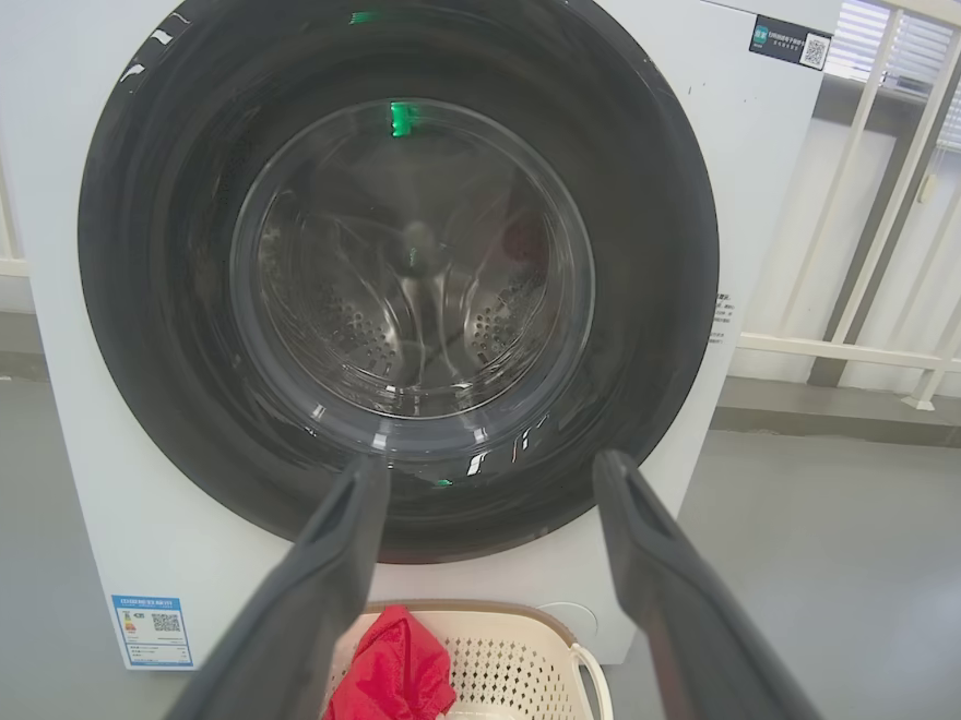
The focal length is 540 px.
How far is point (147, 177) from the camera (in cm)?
34.5
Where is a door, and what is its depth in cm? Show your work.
Pixel: (654, 274)
Endpoints: (83, 282), (716, 282)
Span in pixels = 716 - 83 = 633 px
Actual span ≈ 45.9 cm
Distance from the camera = focal length · actual span / span in pixels = 540 · 45.9 / 633 = 39.2 cm
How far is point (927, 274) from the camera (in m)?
1.447
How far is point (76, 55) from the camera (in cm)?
33.5
